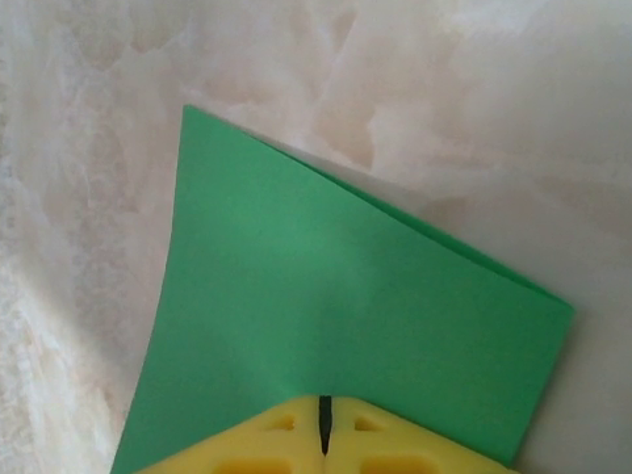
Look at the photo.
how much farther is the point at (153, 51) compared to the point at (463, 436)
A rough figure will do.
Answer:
2in.
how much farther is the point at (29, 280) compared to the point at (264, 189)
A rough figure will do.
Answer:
5in.
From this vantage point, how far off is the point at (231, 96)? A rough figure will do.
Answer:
4in.
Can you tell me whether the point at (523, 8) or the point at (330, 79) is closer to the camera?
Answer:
The point at (523, 8).
